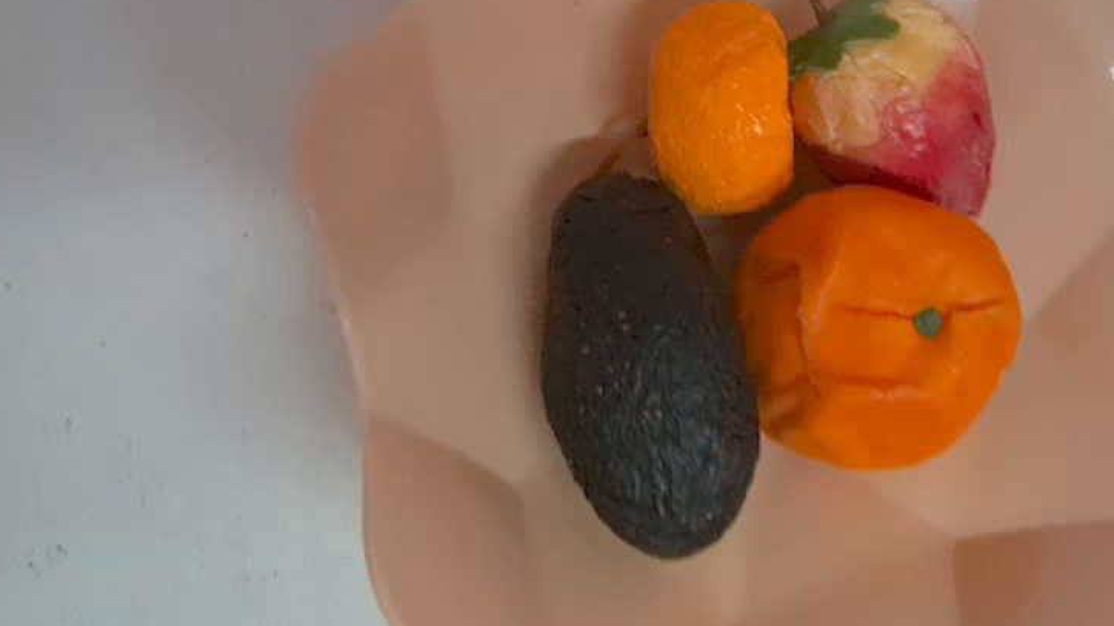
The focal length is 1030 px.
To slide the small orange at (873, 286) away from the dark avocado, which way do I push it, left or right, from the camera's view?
right
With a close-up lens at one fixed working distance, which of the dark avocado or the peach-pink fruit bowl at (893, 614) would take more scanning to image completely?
the peach-pink fruit bowl
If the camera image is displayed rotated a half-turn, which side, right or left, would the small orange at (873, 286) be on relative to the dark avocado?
left
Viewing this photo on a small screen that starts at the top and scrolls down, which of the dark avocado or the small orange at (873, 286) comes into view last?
the dark avocado
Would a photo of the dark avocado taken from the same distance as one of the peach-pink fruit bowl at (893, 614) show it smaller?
yes
